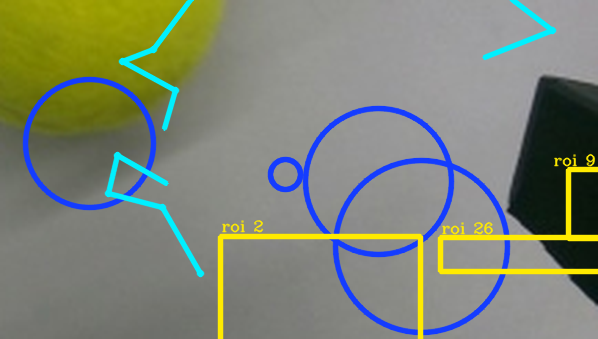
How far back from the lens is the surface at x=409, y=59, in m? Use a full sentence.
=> The z-distance from the camera to the surface at x=409, y=59 is 0.191 m.
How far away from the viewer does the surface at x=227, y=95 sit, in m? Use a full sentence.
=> In camera coordinates, the surface at x=227, y=95 has a depth of 0.169 m.
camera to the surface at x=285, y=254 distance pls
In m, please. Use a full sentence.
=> The depth of the surface at x=285, y=254 is 0.182 m.
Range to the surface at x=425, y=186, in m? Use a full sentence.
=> Measured from the camera, the surface at x=425, y=186 is 0.198 m away.
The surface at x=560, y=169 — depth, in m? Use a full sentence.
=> From the lens, the surface at x=560, y=169 is about 0.092 m away.
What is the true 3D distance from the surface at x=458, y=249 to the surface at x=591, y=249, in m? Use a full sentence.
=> The direct distance between the surface at x=458, y=249 and the surface at x=591, y=249 works out to 0.118 m.
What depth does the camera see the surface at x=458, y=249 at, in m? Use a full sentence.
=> The image puts the surface at x=458, y=249 at a depth of 0.205 m.
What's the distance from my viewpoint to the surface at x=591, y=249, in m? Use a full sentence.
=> The distance between the lens and the surface at x=591, y=249 is 0.088 m.
